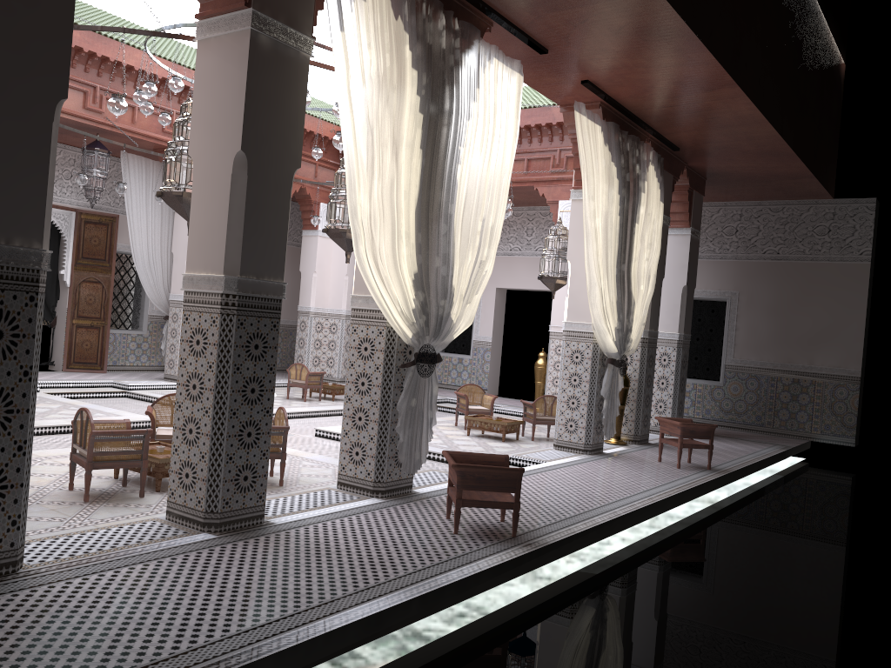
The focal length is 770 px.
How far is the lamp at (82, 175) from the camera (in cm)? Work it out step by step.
Edge pixels: (85, 136), (76, 182)
Physical span ≈ 31.6 cm
Apparent span = √((85 − 76)² + (182 − 136)²) = 47 px
Distance = focal length × physical span / apparent span = 770 × 31.6 / 47 = 517.7 cm
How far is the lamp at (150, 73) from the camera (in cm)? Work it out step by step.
Edge pixels: (149, 37), (146, 99)
Physical span ≈ 33.3 cm
Apparent span = √((149 − 146)² + (99 − 37)²) = 62 px
Distance = focal length × physical span / apparent span = 770 × 33.3 / 62 = 413.6 cm
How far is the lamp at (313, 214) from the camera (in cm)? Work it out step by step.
Edge pixels: (318, 185), (314, 226)
Physical span ≈ 34.0 cm
Apparent span = √((318 − 314)² + (226 − 185)²) = 41 px
Distance = focal length × physical span / apparent span = 770 × 34.0 / 41 = 638.5 cm
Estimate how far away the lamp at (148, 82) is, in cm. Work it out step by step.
Edge pixels: (148, 55), (142, 113)
Physical span ≈ 34.0 cm
Apparent span = √((148 − 142)² + (113 − 55)²) = 58 px
Distance = focal length × physical span / apparent span = 770 × 34.0 / 58 = 451.4 cm
